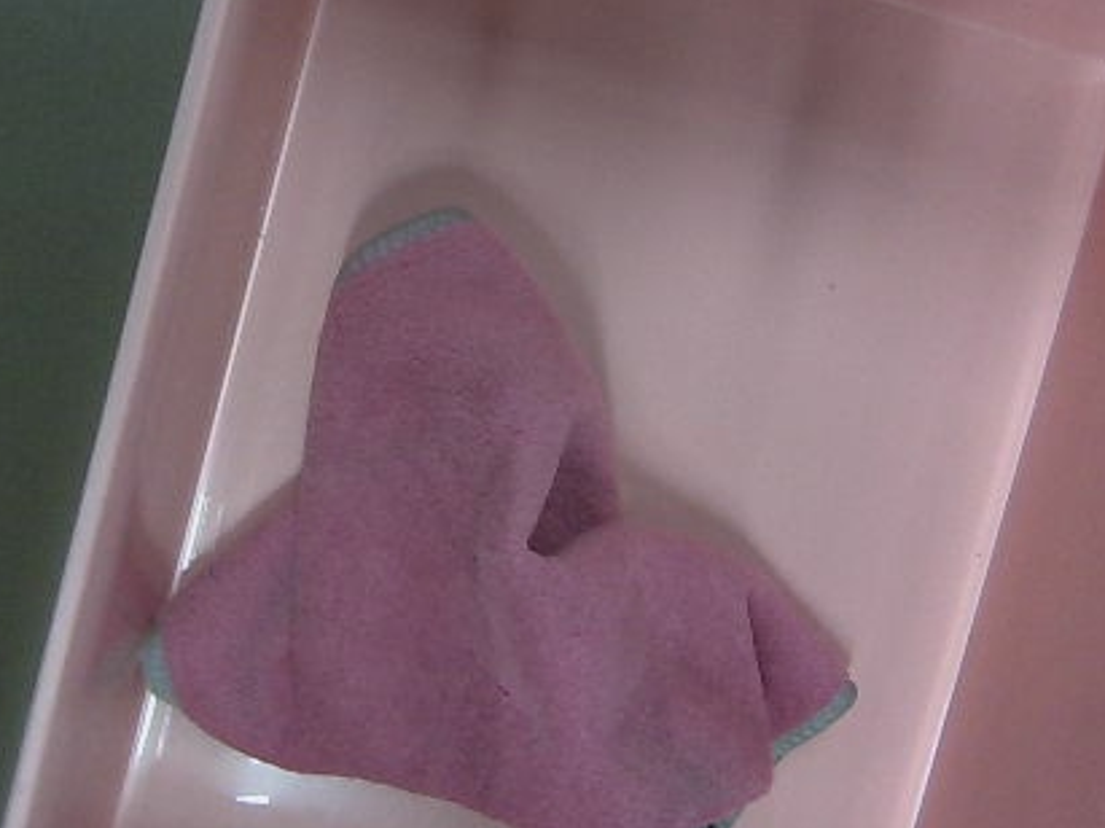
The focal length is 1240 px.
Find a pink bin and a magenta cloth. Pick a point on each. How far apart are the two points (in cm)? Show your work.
Pink bin: at (926, 154), depth ~ 34.5 cm
Magenta cloth: at (442, 622), depth ~ 30.0 cm
Difference across the image ~ 17.6 cm
Depth difference = 34.5 - 30.0 = 4.5 cm
Distance = sqrt(difference across the image**2 + depth difference**2) = sqrt(17.6**2 + 4.5**2) = 18.2 cm
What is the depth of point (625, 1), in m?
0.33
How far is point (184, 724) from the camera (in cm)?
33.8
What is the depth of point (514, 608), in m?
0.29
